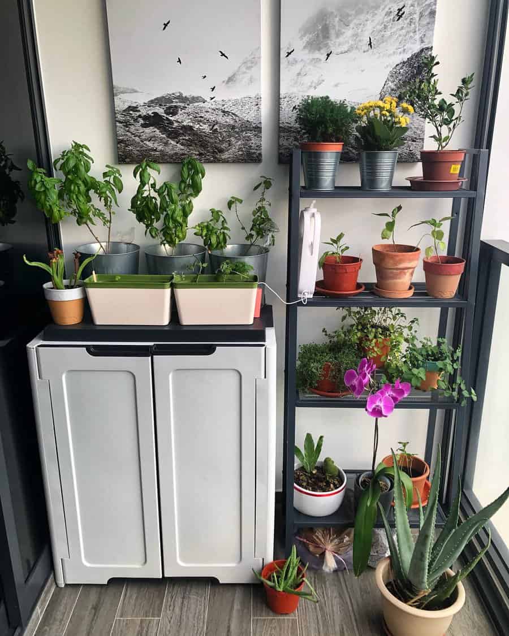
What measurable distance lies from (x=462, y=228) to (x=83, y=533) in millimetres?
1844

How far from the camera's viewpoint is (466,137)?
2104 millimetres

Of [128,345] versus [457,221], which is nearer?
[128,345]

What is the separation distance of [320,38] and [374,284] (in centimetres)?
91

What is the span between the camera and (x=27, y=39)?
1940 millimetres

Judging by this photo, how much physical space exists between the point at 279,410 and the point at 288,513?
457 mm

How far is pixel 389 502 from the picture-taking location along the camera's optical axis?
2.14 metres

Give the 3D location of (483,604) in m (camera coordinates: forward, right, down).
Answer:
(2.02, 0.83, 1.03)

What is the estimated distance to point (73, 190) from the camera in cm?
194

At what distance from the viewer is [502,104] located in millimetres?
2027

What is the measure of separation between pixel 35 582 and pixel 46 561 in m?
0.11

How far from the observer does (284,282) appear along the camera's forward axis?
2252mm

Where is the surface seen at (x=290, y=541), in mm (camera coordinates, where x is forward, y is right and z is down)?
(2172, 142, 868)

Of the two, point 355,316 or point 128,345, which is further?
point 355,316

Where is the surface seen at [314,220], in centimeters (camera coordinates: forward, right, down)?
(189, 20, -33)

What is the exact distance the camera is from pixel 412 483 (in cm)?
216

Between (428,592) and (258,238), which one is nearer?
(428,592)

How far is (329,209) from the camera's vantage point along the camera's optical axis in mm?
2174

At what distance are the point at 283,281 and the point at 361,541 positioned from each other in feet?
3.35

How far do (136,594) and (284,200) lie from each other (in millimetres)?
1581

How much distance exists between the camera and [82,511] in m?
2.00
